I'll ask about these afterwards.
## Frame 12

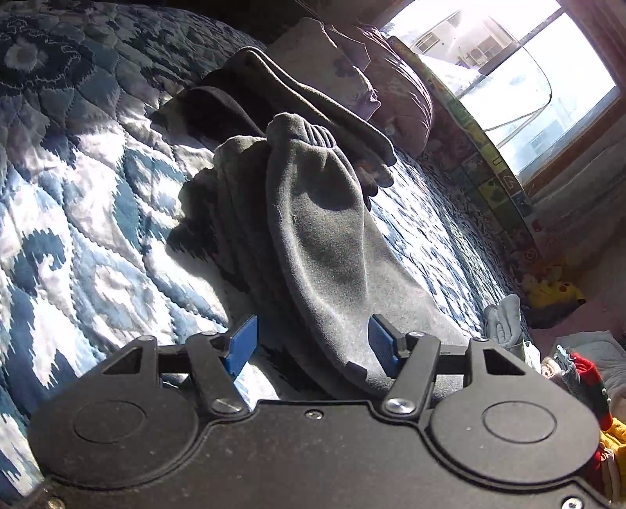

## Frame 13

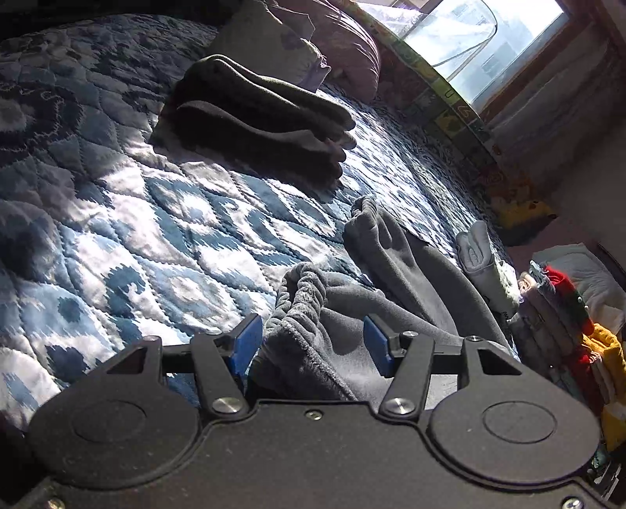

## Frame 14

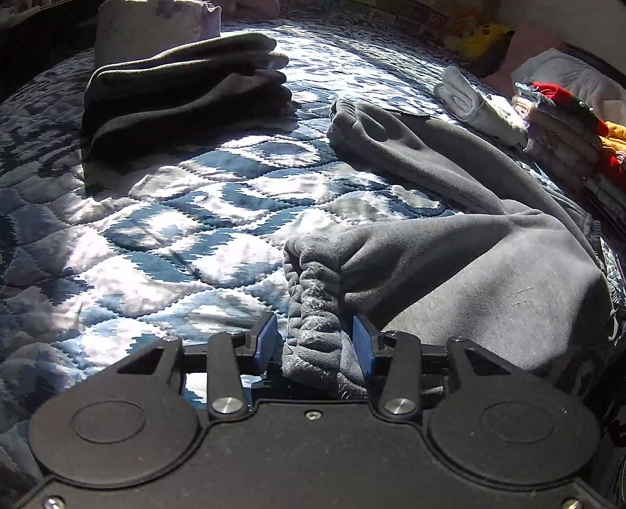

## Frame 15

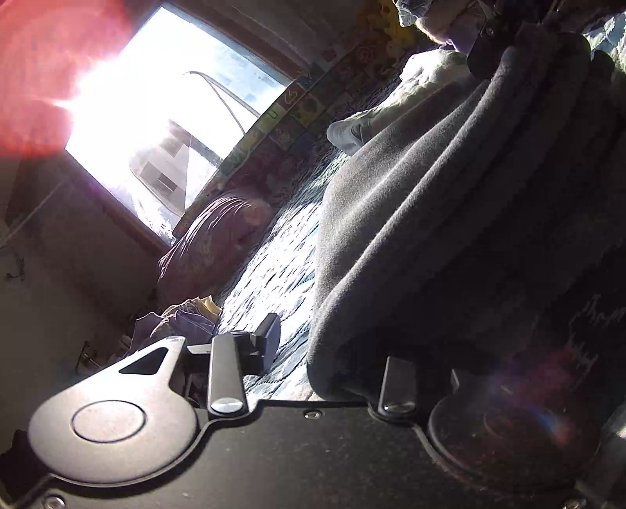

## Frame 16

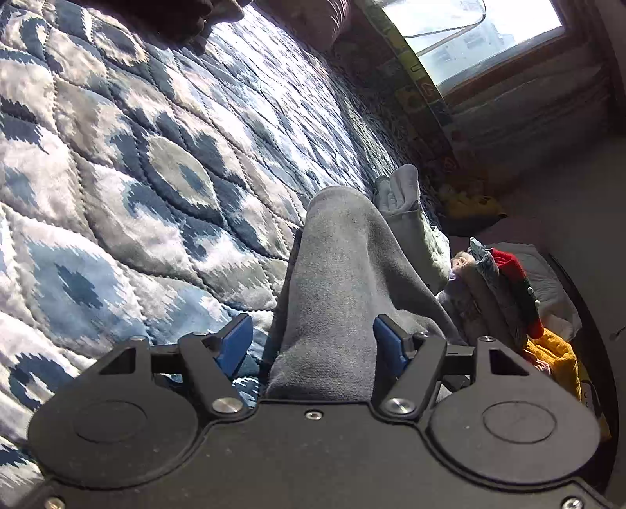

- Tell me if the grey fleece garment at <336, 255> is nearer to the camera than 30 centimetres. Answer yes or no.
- yes
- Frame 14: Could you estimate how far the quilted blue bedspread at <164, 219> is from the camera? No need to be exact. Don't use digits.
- eighteen centimetres
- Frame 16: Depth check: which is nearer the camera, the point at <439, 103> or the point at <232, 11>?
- the point at <232, 11>
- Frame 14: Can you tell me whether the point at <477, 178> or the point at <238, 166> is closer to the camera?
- the point at <238, 166>
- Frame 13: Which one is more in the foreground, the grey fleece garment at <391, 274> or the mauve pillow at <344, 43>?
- the grey fleece garment
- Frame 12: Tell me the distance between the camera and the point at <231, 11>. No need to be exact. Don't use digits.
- ninety-two centimetres
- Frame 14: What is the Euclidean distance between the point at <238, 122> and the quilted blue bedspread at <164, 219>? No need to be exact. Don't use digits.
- fifteen centimetres
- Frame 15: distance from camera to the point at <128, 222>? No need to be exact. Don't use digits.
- one hundred seventy-one centimetres
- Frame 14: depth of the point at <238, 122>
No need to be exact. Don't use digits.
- twenty-eight centimetres
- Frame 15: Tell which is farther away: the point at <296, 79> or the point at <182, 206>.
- the point at <182, 206>
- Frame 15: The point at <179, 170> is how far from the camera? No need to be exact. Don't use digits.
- one hundred sixty-seven centimetres
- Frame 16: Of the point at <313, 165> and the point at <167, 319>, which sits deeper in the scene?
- the point at <313, 165>
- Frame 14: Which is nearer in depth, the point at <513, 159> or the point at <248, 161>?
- the point at <248, 161>
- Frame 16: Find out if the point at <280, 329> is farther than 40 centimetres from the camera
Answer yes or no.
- no
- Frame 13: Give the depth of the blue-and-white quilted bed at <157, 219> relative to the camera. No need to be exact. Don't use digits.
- nineteen centimetres
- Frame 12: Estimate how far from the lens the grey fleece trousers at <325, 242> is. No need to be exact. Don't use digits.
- eighteen centimetres
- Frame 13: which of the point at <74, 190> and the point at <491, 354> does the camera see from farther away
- the point at <74, 190>
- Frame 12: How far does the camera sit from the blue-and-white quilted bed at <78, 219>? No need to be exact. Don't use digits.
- eleven centimetres
